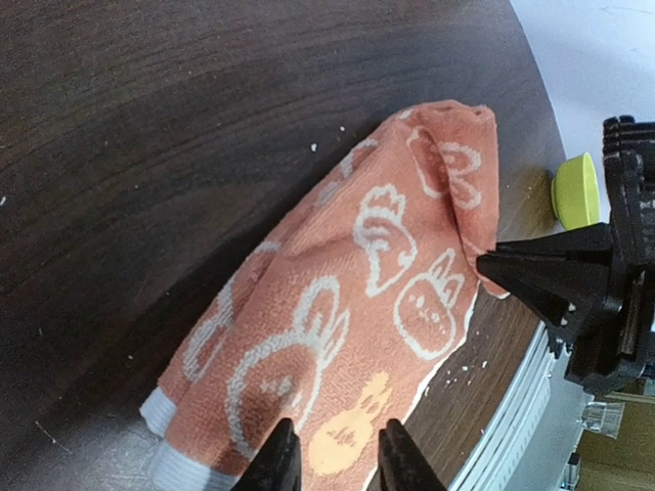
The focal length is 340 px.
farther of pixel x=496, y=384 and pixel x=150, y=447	Pixel x=496, y=384.
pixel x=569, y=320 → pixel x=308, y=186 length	6.2 in.
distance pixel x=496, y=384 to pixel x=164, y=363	10.8 in.
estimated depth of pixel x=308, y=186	6.0 in.
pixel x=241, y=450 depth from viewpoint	3.5 in.
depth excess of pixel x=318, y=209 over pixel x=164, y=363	1.0 in.
